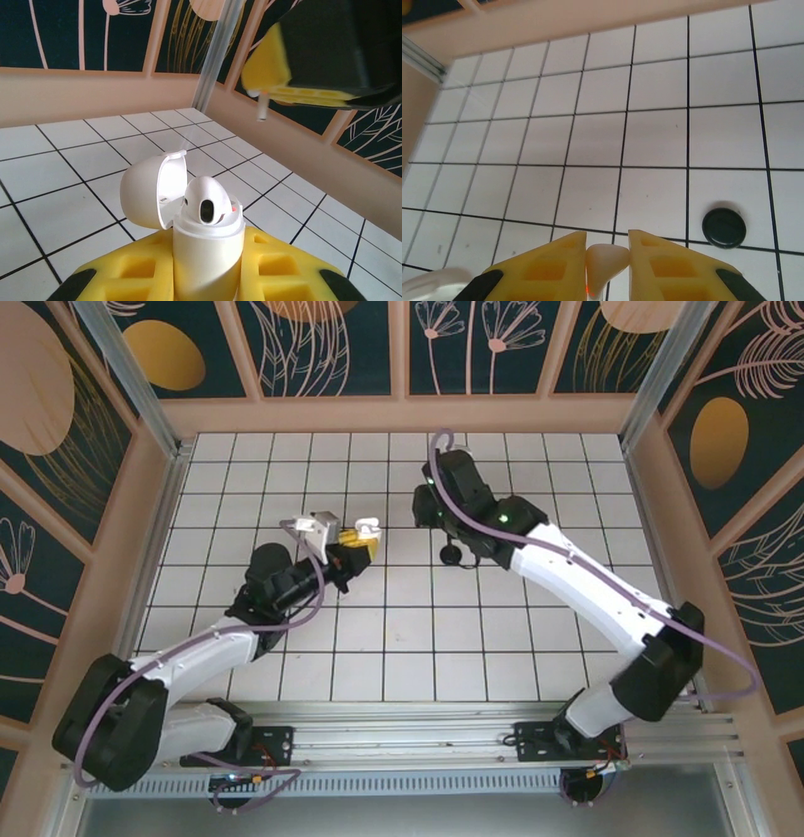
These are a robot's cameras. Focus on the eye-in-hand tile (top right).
- the black case at (724, 227) camera depth: 29.8 centimeters.
- the black case at (724, 227) measured width: 4.8 centimeters.
